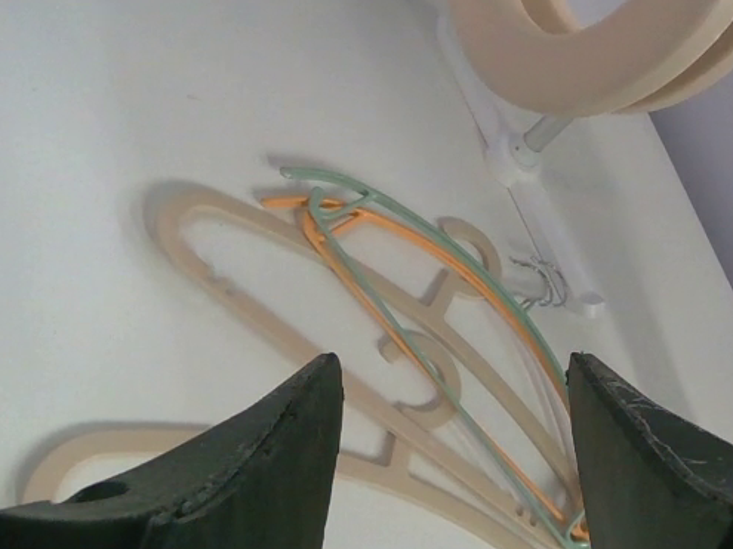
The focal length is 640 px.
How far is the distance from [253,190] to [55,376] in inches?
7.78

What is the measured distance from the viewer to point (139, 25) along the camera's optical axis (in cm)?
54.0

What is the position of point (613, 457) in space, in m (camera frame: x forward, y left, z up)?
(0.097, -0.040, -0.030)

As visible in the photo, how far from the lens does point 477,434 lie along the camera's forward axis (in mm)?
510

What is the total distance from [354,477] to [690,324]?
1.588 ft

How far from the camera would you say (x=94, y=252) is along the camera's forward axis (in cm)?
44.4

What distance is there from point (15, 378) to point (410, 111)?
16.31 inches

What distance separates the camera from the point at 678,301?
72.2 centimetres

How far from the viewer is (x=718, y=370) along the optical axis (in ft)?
2.305

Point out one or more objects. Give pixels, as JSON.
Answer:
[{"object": "orange hanger", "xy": [345, 274]}, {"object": "thin green hanger", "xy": [459, 256]}]

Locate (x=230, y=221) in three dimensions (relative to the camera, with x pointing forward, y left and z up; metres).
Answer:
(0.498, 0.099, 0.040)

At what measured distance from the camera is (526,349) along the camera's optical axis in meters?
0.577

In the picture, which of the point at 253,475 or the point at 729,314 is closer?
the point at 253,475

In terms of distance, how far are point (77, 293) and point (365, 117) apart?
30.2cm

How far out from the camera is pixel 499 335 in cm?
57.0

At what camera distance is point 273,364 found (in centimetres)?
46.3

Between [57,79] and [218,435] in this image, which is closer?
[218,435]

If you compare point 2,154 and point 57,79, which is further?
point 57,79
